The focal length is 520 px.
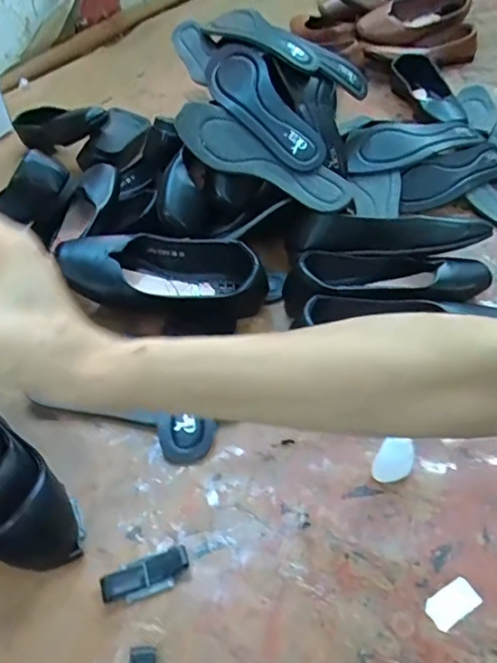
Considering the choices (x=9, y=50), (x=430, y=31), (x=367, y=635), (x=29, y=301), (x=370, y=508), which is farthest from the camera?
(x=9, y=50)

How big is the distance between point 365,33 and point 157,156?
64.0 centimetres

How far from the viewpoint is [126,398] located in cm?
27.1

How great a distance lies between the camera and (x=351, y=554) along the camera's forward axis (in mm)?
415

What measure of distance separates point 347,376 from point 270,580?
0.708 feet

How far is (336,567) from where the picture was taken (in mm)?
409

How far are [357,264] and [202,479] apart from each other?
0.30 meters

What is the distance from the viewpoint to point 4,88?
3.792 ft

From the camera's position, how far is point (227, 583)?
405mm

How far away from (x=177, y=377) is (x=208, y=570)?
8.46 inches

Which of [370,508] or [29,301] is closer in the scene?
[29,301]

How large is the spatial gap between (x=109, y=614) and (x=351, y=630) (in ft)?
0.59

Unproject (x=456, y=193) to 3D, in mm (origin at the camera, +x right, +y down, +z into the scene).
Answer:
(283, -188, 714)

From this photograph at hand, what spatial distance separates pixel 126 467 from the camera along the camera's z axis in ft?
1.56

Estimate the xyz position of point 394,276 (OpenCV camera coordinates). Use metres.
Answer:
(0.171, -0.064, 0.613)

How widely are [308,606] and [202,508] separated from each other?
11.5 cm

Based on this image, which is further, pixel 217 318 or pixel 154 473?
pixel 217 318

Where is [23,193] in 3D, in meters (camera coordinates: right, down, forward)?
(-0.265, -0.162, 0.617)

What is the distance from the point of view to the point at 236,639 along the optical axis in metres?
0.38

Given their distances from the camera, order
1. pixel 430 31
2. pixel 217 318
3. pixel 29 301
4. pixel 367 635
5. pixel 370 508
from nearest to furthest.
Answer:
pixel 29 301 → pixel 367 635 → pixel 370 508 → pixel 217 318 → pixel 430 31

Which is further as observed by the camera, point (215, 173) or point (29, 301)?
point (215, 173)

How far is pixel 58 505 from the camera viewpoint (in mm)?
418

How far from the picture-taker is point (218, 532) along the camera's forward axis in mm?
434
